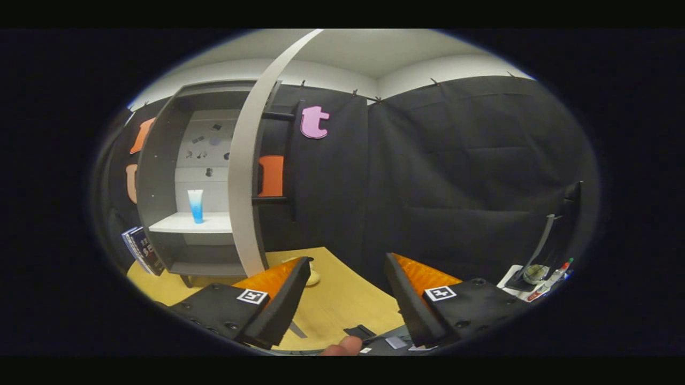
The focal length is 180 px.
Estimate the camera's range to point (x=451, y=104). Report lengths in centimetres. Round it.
It's roughly 72 cm from the lens.
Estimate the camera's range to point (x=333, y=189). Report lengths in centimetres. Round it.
It's roughly 107 cm from the lens.
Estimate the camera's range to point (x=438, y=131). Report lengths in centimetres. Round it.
It's roughly 82 cm from the lens.
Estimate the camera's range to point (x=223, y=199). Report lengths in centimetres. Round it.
It's roughly 68 cm from the lens.
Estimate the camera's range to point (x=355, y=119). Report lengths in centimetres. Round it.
It's roughly 109 cm from the lens.
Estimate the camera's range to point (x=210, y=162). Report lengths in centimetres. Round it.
It's roughly 62 cm from the lens.
